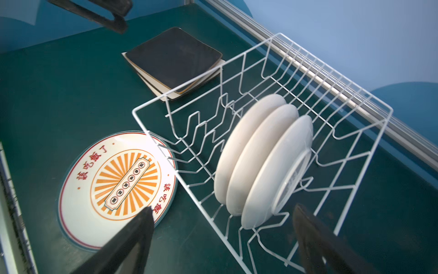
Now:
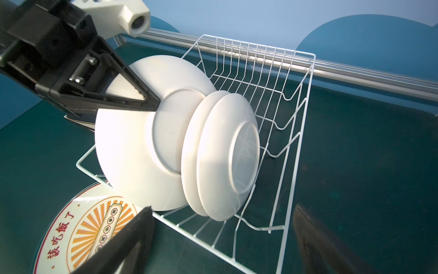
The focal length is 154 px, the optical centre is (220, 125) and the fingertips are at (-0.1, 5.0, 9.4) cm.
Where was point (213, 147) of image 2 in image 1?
[276, 166]
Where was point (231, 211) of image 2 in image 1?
[252, 224]
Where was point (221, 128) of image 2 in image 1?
[289, 150]
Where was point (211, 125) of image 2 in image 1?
[283, 143]
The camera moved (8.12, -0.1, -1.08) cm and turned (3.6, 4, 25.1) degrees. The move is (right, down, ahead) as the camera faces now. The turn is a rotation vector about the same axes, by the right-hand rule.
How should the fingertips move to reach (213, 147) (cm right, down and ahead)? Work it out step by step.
Match in image 1: (276, 166)
Lens distortion: small
Corrected for the turn = (276, 166) rotated by (-3.6, -4, -25.1) degrees = (279, 150)
Shift in x = 279 - 213 = 66 px
Pixels from centre = 279 - 220 = 59 px
Depth = (focal length · move right - pixels from centre · move ahead) / shift = (154 · 8.12 - 59 · (-1.08)) / 66 = (1250.48 - (-63.72)) / 66 = 1314.2 / 66 = 19.9 cm
Right of the camera ≈ -0.8 cm
Down from the camera ≈ 2.7 cm
From the fingertips = (right, down, depth) - fingertips = (-0.8, 2.7, 19.9) - (-0.1, 5.0, 9.4) = (-0.7, -2.3, 10.5) cm
Between the fingers? no
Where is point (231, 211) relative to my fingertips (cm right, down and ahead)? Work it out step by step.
Match in image 1: (252, 224)
Lens distortion: small
Corrected for the turn = (252, 224) rotated by (-3.6, -4, -25.1) degrees = (284, 214)
Shift in x = 284 - 231 = 53 px
Pixels from centre = 284 - 220 = 64 px
Depth = (focal length · move right - pixels from centre · move ahead) / shift = (154 · 8.12 - 64 · (-1.08)) / 53 = (1250.48 - (-69.12)) / 53 = 1319.6 / 53 = 24.9 cm
Right of the camera ≈ 1.8 cm
Down from the camera ≈ 13.1 cm
From the fingertips = (right, down, depth) - fingertips = (1.8, 13.1, 24.9) - (-0.1, 5.0, 9.4) = (1.9, 8.1, 15.5) cm
Between the fingers? no
